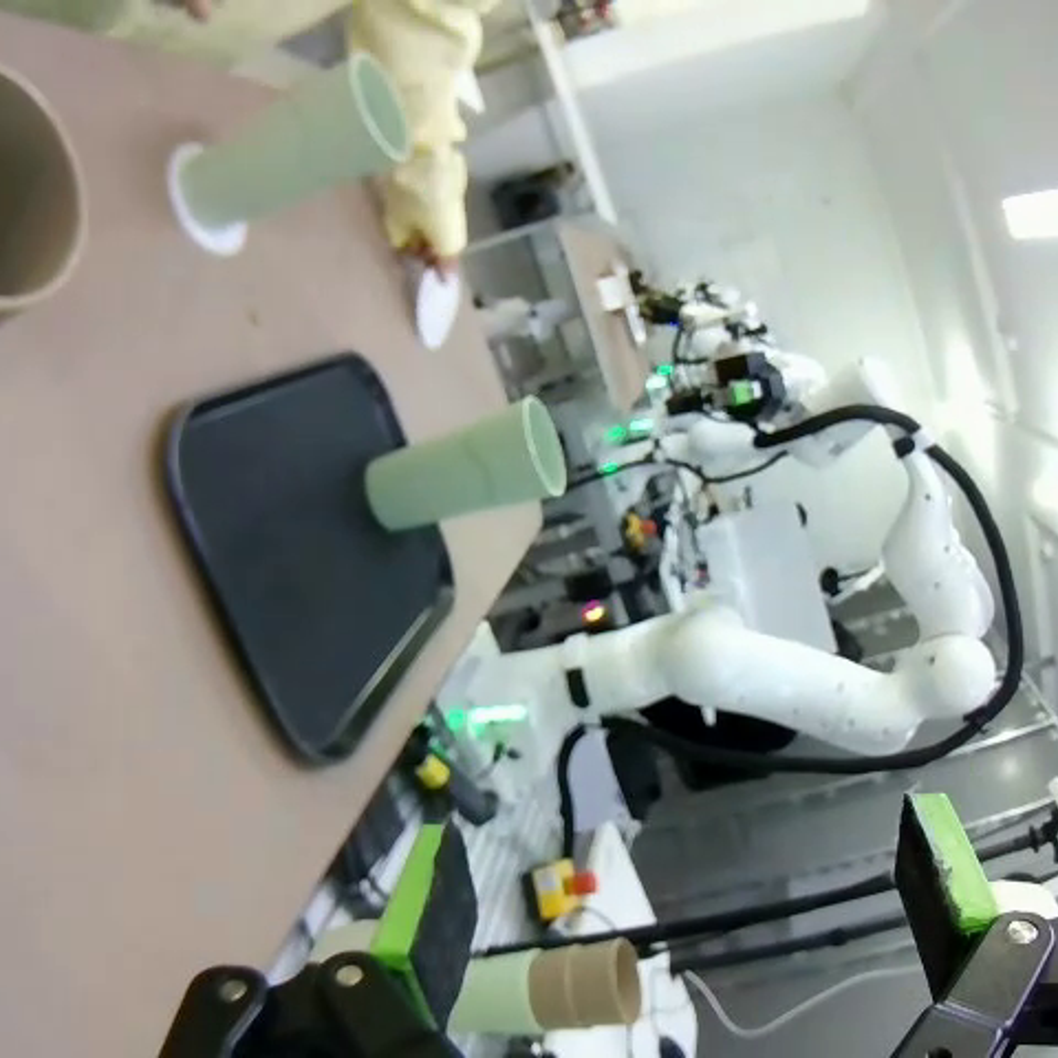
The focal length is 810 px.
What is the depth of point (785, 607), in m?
2.501
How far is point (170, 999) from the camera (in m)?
0.315
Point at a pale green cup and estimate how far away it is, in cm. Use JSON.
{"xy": [501, 461], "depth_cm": 64.4}
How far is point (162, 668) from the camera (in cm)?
39.4
